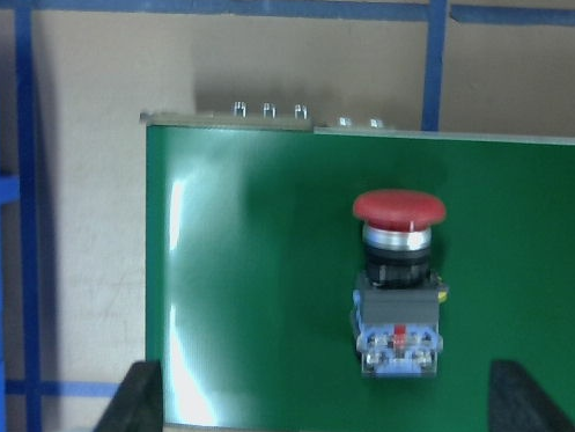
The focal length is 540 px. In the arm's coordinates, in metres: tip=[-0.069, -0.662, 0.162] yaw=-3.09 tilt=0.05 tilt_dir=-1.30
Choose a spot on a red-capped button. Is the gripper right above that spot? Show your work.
Red-capped button: pixel (386, 210)
Going straight down, the gripper lands at: (318, 284)
Offset right in the image ≈ 0.031 m
Offset up in the image ≈ 0.037 m
Image right, in the arm's axes = (cos(yaw), sin(yaw)) = (cos(-3.09), sin(-3.09)) = (-0.999, -0.052)
Image up, in the arm's axes = (-sin(yaw), cos(yaw)) = (0.052, -0.999)
Move = offset right * image right + offset up * image up = 0.031 * (-0.999, -0.052) + 0.037 * (0.052, -0.999) = (-0.029, -0.039) m
Goal = tip + move = (-0.069, -0.662) + (-0.029, -0.039) = (-0.098, -0.701) m
Length of the move = sqrt((-0.029)^2 + (-0.039)^2) = 0.049 m
Lined up (within 0.02 m)? 0.049 >= 0.02, so no
